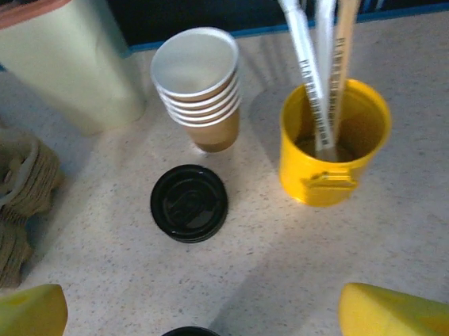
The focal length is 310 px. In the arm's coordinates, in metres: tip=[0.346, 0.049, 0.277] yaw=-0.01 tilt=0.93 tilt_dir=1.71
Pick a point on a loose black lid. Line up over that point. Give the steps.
Loose black lid: at (189, 203)
Going straight down, the gripper lands at: (251, 326)
Gap right in the picture ≈ -0.061 m
Gap up in the picture ≈ 0.135 m
Picture right, in the arm's axes = (cos(yaw), sin(yaw)) = (cos(-0.01), sin(-0.01)) = (1.000, -0.010)
Picture up, in the arm's axes = (-sin(yaw), cos(yaw)) = (0.010, 1.000)
Move = gap right × picture right + gap up × picture up = -0.061 × (1.000, -0.010) + 0.135 × (0.010, 1.000) = (-0.060, 0.136) m
New position = tip + move = (0.346, 0.049) + (-0.060, 0.136) = (0.286, 0.185) m
Length of the move = √((-0.060)² + 0.136²) = 0.149 m
Lined up before moving (within 0.02 m)? 0.149 ≥ 0.02, so no
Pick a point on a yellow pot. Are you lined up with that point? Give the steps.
Yellow pot: at (331, 150)
Going straight down, the gripper lands at: (251, 326)
Gap right in the picture ≈ 0.099 m
Gap up in the picture ≈ 0.163 m
Picture right, in the arm's axes = (cos(yaw), sin(yaw)) = (cos(-0.01), sin(-0.01)) = (1.000, -0.010)
Picture up, in the arm's axes = (-sin(yaw), cos(yaw)) = (0.010, 1.000)
Move = gap right × picture right + gap up × picture up = 0.099 × (1.000, -0.010) + 0.163 × (0.010, 1.000) = (0.101, 0.162) m
New position = tip + move = (0.346, 0.049) + (0.101, 0.162) = (0.447, 0.211) m
Length of the move = √(0.101² + 0.162²) = 0.191 m
Lined up (within 0.02 m)? 0.191 ≥ 0.02, so no
